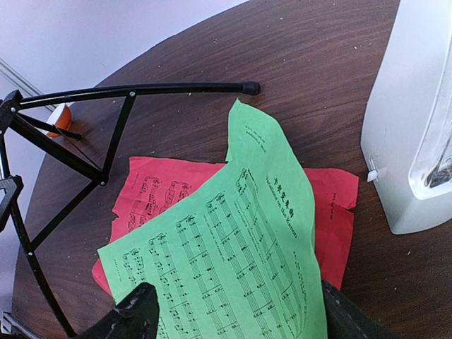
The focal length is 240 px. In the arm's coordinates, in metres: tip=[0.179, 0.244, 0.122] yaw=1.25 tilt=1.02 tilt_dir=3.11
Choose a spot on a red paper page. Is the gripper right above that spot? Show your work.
Red paper page: at (157, 183)
Where the gripper would land: (288, 294)
Offset right in the picture ≈ -0.154 m
Offset up in the picture ≈ 0.141 m
Picture right, in the arm's axes = (cos(yaw), sin(yaw)) = (cos(1.25), sin(1.25)) = (0.315, 0.949)
Picture up, in the arm's axes = (-sin(yaw), cos(yaw)) = (-0.949, 0.315)
Move = offset right · picture right + offset up · picture up = -0.154 · (0.315, 0.949) + 0.141 · (-0.949, 0.315) = (-0.182, -0.102) m
Target = tip + move = (0.179, 0.244) + (-0.182, -0.102) = (-0.003, 0.142) m
Distance to move = √((-0.182)² + (-0.102)²) = 0.209 m
Lined up (within 0.02 m)? 0.209 ≥ 0.02, so no
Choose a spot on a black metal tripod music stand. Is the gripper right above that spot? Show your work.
Black metal tripod music stand: at (69, 159)
Where the gripper would land: (288, 294)
Offset right in the picture ≈ -0.243 m
Offset up in the picture ≈ 0.153 m
Picture right, in the arm's axes = (cos(yaw), sin(yaw)) = (cos(1.25), sin(1.25)) = (0.315, 0.949)
Picture up, in the arm's axes = (-sin(yaw), cos(yaw)) = (-0.949, 0.315)
Move = offset right · picture right + offset up · picture up = -0.243 · (0.315, 0.949) + 0.153 · (-0.949, 0.315) = (-0.222, -0.182) m
Target = tip + move = (0.179, 0.244) + (-0.222, -0.182) = (-0.043, 0.062) m
Distance to move = √((-0.222)² + (-0.182)²) = 0.287 m
Lined up (within 0.02 m)? 0.287 ≥ 0.02, so no
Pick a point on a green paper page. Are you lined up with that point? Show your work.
Green paper page: at (228, 260)
Where the gripper would land: (288, 294)
Offset right in the picture ≈ -0.057 m
Offset up in the picture ≈ 0.036 m
Picture right, in the arm's axes = (cos(yaw), sin(yaw)) = (cos(1.25), sin(1.25)) = (0.315, 0.949)
Picture up, in the arm's axes = (-sin(yaw), cos(yaw)) = (-0.949, 0.315)
Move = offset right · picture right + offset up · picture up = -0.057 · (0.315, 0.949) + 0.036 · (-0.949, 0.315) = (-0.052, -0.043) m
Target = tip + move = (0.179, 0.244) + (-0.052, -0.043) = (0.127, 0.201) m
Distance to move = √((-0.052)² + (-0.043)²) = 0.067 m
Lined up (within 0.02 m)? 0.067 ≥ 0.02, so no
